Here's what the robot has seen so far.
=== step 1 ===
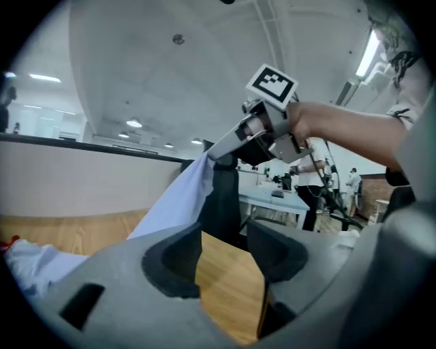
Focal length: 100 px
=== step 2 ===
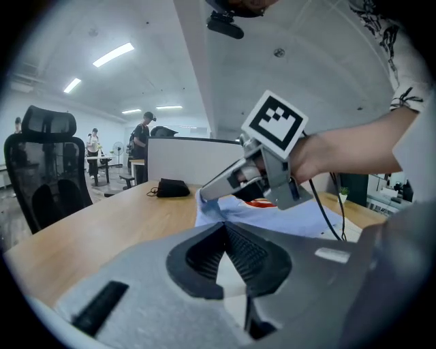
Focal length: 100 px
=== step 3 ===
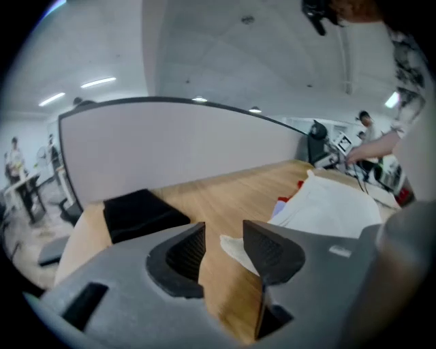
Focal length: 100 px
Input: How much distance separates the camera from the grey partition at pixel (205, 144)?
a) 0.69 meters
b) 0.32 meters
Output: b
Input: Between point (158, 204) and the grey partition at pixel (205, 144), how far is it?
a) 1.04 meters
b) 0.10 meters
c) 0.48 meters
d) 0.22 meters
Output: d
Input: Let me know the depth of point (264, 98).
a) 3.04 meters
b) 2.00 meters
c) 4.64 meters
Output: c
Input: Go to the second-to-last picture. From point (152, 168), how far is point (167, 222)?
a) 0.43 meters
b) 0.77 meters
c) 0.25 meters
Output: a
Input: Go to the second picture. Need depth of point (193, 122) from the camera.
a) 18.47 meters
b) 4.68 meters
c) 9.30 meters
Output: b
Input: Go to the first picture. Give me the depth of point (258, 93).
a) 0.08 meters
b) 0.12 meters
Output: b
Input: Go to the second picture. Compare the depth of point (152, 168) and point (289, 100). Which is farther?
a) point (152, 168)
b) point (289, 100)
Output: b
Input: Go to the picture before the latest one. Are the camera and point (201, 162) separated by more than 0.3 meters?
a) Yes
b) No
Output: a
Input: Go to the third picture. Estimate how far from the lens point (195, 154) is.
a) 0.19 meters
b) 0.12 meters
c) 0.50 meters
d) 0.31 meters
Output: d
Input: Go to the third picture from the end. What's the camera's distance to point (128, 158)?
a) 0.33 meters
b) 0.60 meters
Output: a
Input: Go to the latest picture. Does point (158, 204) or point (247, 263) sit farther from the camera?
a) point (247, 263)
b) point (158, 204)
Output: b
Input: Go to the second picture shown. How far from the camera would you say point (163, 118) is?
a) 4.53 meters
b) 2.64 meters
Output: a
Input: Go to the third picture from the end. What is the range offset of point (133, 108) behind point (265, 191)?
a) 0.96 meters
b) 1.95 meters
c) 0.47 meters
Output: b
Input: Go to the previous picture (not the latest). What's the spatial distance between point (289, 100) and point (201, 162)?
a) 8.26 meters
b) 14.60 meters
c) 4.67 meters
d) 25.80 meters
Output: c
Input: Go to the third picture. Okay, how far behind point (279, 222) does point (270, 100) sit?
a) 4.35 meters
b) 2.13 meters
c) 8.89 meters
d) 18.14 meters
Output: a
